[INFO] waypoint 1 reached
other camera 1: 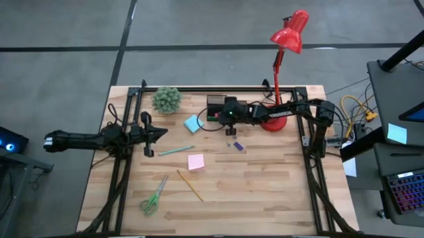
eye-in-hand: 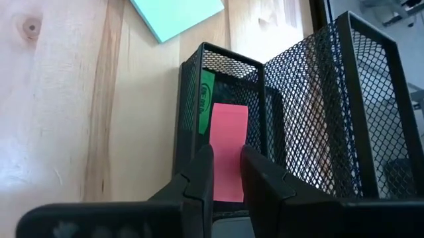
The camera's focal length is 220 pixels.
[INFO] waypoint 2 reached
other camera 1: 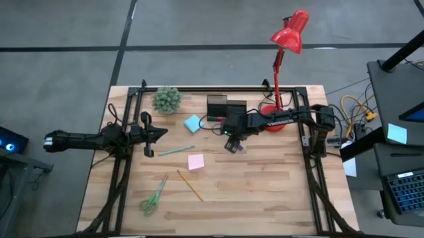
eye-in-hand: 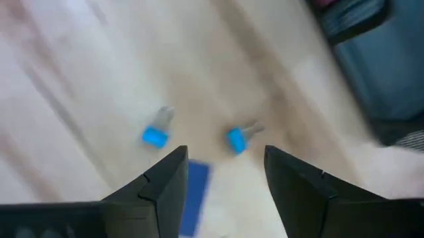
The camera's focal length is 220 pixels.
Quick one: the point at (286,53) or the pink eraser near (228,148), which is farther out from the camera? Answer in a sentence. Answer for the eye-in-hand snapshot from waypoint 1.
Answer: Between the pink eraser near (228,148) and the point at (286,53), the greater distance from the camera belongs to the point at (286,53).
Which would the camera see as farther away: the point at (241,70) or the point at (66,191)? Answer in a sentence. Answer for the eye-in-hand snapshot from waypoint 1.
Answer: Out of the point at (241,70) and the point at (66,191), the one further from the camera is the point at (241,70).
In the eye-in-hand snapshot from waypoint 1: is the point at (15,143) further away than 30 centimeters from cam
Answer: No.
